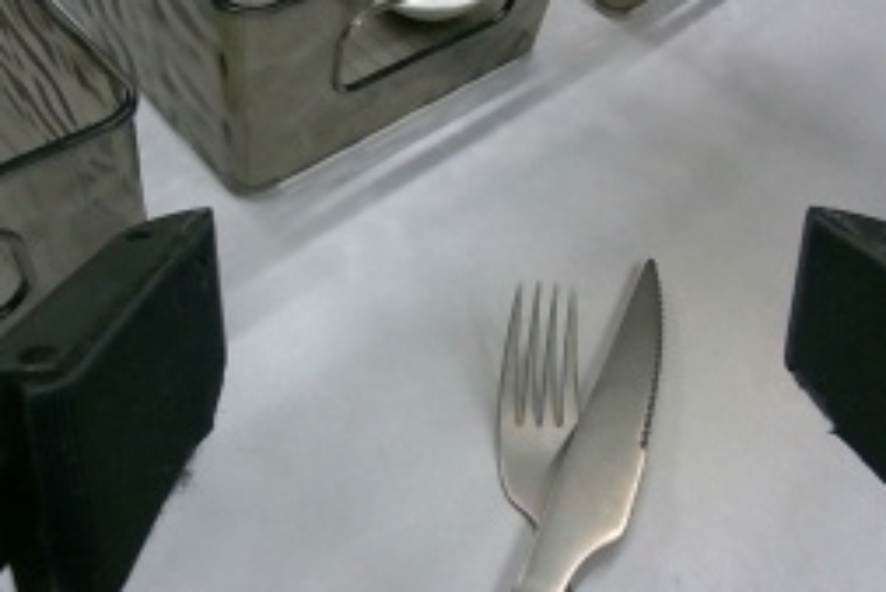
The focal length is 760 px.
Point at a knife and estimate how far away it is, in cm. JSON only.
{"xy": [593, 488], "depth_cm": 20.2}
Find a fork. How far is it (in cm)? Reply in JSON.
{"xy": [537, 394], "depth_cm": 22.4}
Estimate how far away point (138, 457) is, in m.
0.074
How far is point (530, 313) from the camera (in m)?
0.242
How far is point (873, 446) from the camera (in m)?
0.084
